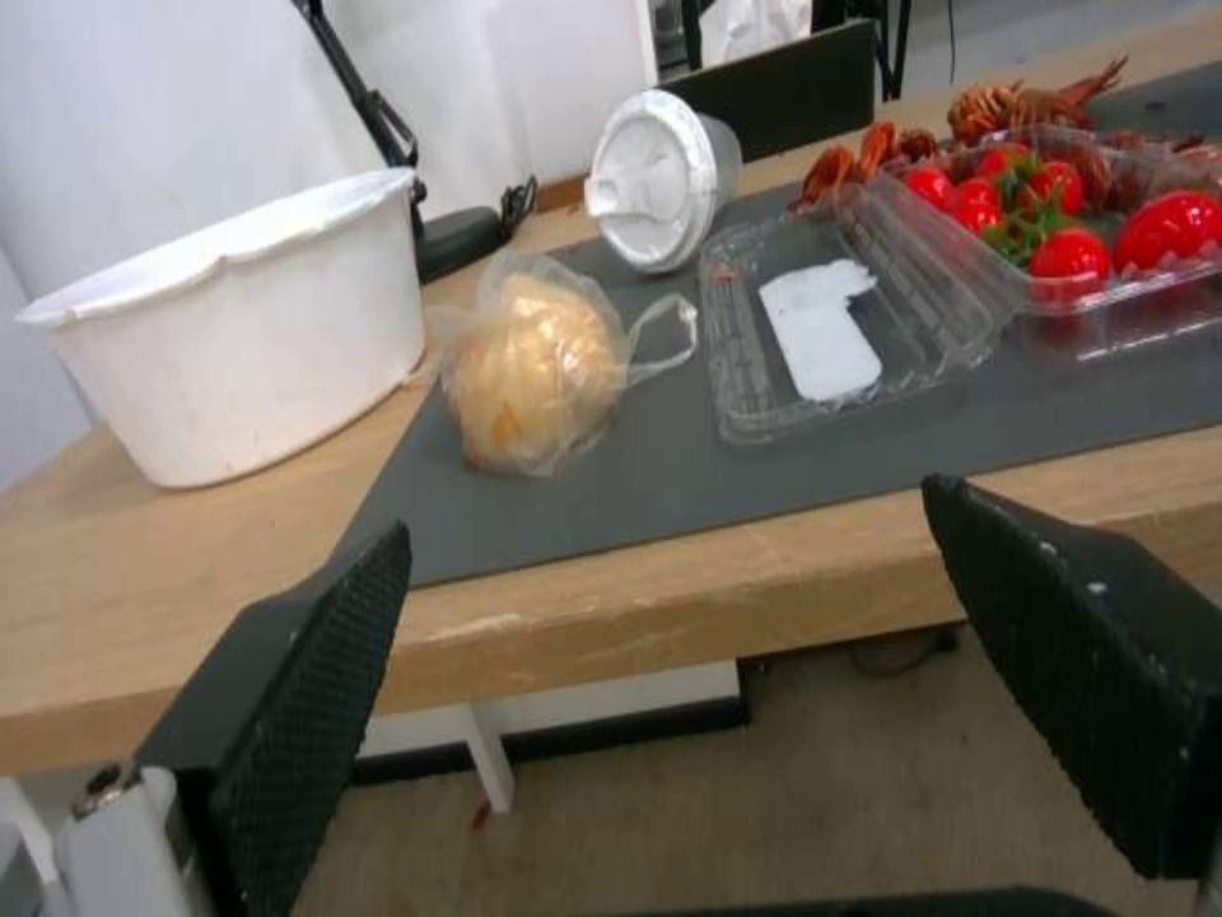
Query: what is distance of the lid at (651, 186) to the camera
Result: That's 411 millimetres.
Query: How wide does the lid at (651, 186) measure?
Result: roughly 87 millimetres
